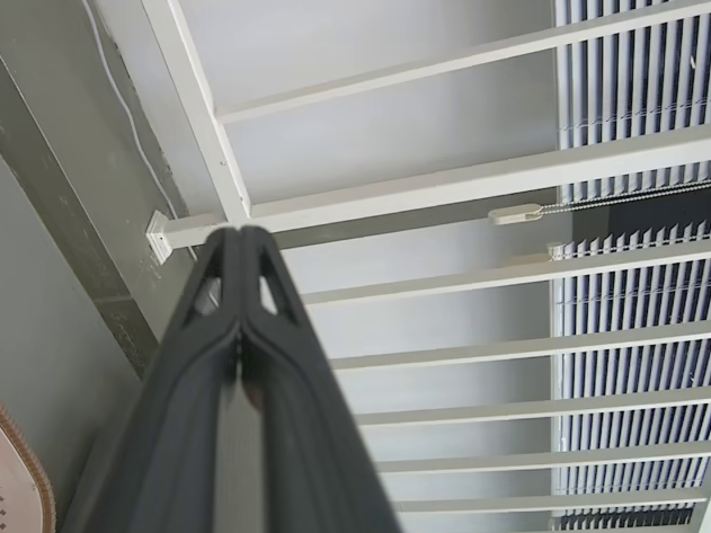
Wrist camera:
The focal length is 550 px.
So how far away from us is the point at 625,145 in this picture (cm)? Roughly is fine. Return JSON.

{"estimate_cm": 87}

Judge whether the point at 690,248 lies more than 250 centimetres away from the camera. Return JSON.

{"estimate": false}

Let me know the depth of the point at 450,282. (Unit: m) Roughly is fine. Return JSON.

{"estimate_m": 1.02}

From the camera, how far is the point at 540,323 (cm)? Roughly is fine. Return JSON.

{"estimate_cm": 129}

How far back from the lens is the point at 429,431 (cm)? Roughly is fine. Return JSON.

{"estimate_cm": 139}

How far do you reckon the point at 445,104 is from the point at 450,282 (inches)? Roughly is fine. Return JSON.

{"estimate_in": 13}

